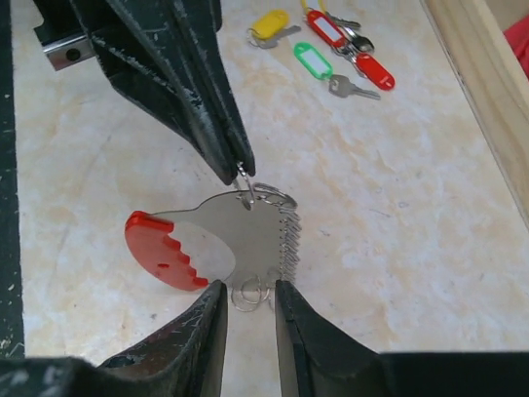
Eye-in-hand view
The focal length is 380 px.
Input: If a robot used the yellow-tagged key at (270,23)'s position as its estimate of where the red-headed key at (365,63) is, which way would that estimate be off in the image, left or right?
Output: left
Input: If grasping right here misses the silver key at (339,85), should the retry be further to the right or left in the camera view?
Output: right
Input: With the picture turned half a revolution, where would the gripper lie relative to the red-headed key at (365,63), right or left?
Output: right
